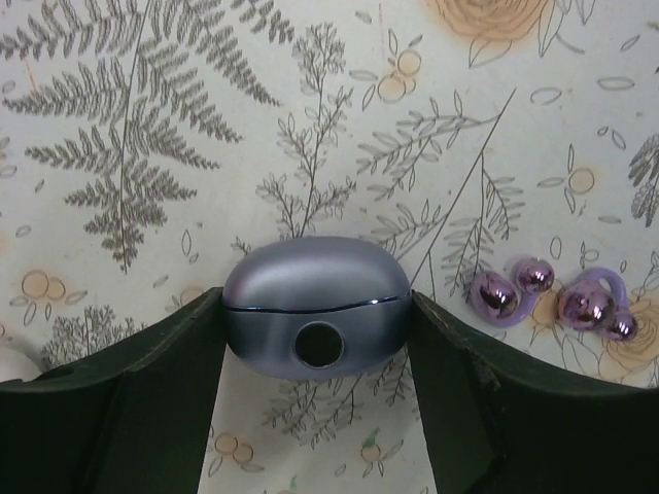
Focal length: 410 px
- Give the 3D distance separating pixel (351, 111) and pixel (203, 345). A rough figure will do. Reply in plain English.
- Close to 9 cm.
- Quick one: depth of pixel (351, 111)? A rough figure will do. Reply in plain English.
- About 14 cm from the camera.
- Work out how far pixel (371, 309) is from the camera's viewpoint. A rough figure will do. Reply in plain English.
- Somewhere near 12 cm.
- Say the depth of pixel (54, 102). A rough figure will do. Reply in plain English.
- The depth is 14 cm.
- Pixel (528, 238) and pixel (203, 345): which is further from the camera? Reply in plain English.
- Pixel (528, 238) is more distant.
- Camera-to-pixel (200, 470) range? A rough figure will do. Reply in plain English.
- Roughly 11 cm.
